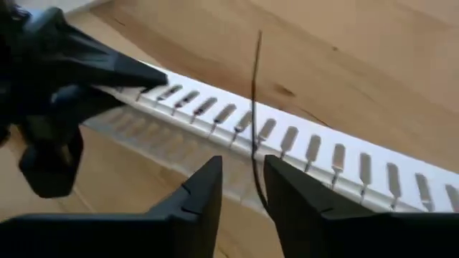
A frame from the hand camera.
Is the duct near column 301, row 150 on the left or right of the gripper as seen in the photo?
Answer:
For the duct near column 301, row 150, it's right.
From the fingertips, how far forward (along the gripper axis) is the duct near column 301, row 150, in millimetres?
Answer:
It's 29 millimetres.
